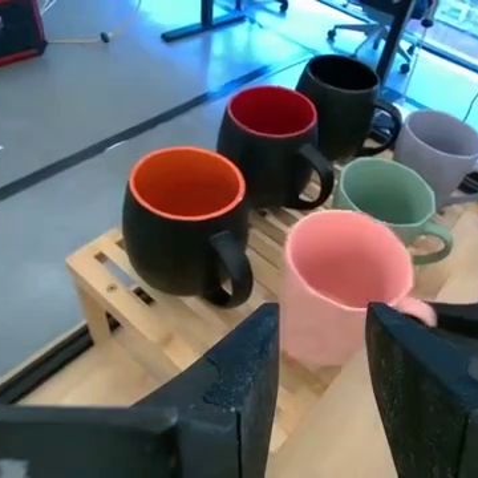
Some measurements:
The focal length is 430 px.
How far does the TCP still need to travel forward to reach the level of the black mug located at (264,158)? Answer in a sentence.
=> The forward offset of the black mug located at (264,158) from the gripper's fingertips along the tool axis is 31.2 centimetres.
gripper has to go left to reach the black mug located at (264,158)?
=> yes
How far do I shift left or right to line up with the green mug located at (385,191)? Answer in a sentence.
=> The left/right displacement of the green mug located at (385,191) relative to the tool tip is 8.9 centimetres to the right.
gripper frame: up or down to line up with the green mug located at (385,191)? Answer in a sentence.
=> In the gripper's frame, the vertical direction toward the green mug located at (385,191) is down.
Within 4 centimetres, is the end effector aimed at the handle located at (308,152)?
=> yes
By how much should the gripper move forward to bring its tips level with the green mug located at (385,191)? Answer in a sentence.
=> The axial distance from the jaws to the green mug located at (385,191) is 31.0 centimetres.
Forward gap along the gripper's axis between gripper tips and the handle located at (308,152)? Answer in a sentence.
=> Along the tool axis, the handle located at (308,152) sits beyond the tool tip by 31.8 centimetres.
